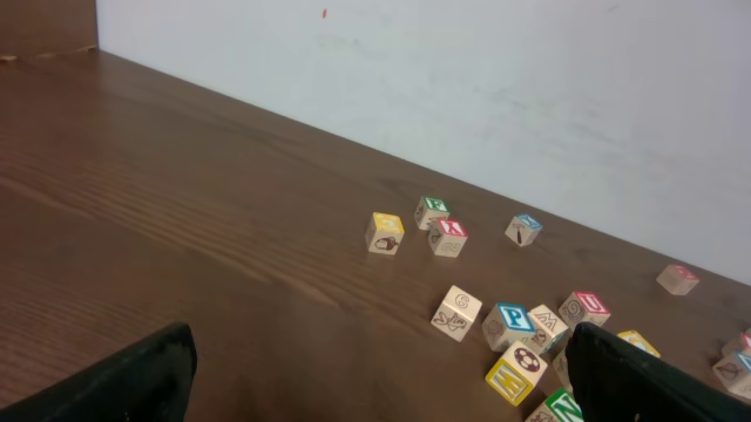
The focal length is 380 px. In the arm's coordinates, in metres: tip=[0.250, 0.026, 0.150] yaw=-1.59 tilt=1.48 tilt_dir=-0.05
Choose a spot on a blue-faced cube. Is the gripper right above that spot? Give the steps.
Blue-faced cube: at (507, 324)
Spot straight below the gripper: below the image
Offset right in the image ~ 0.159 m
Offset up in the image ~ 0.161 m
Image right, in the arm's axes = (cos(yaw), sin(yaw)) = (cos(-1.59), sin(-1.59)) = (-0.019, -1.000)
Image up, in the arm's axes = (-sin(yaw), cos(yaw)) = (1.000, -0.019)
Move = offset right * image right + offset up * image up = 0.159 * (-0.019, -1.000) + 0.161 * (1.000, -0.019) = (0.158, -0.162) m
New position = tip + move = (0.250, 0.026) + (0.158, -0.162) = (0.408, -0.136) m
Distance to move = sqrt(0.158**2 + (-0.162)**2) = 0.226 m
Lined up (within 0.02 m)? 0.226 >= 0.02, so no
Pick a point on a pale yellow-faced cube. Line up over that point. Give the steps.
Pale yellow-faced cube: at (384, 233)
Spot straight below the gripper: below the image
Offset right in the image ~ 0.051 m
Offset up in the image ~ 0.253 m
Image right, in the arm's axes = (cos(yaw), sin(yaw)) = (cos(-1.59), sin(-1.59)) = (-0.019, -1.000)
Image up, in the arm's axes = (-sin(yaw), cos(yaw)) = (1.000, -0.019)
Move = offset right * image right + offset up * image up = 0.051 * (-0.019, -1.000) + 0.253 * (1.000, -0.019) = (0.252, -0.056) m
New position = tip + move = (0.250, 0.026) + (0.252, -0.056) = (0.502, -0.030) m
Distance to move = sqrt(0.252**2 + (-0.056)**2) = 0.258 m
Lined up to begin with (within 0.02 m)? 0.258 >= 0.02, so no
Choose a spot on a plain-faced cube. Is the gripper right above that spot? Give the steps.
Plain-faced cube: at (458, 311)
Spot straight below the gripper: below the image
Offset right in the image ~ 0.113 m
Offset up in the image ~ 0.162 m
Image right, in the arm's axes = (cos(yaw), sin(yaw)) = (cos(-1.59), sin(-1.59)) = (-0.019, -1.000)
Image up, in the arm's axes = (-sin(yaw), cos(yaw)) = (1.000, -0.019)
Move = offset right * image right + offset up * image up = 0.113 * (-0.019, -1.000) + 0.162 * (1.000, -0.019) = (0.160, -0.116) m
New position = tip + move = (0.250, 0.026) + (0.160, -0.116) = (0.410, -0.090) m
Distance to move = sqrt(0.160**2 + (-0.116)**2) = 0.198 m
Lined up (within 0.02 m)? 0.198 >= 0.02, so no
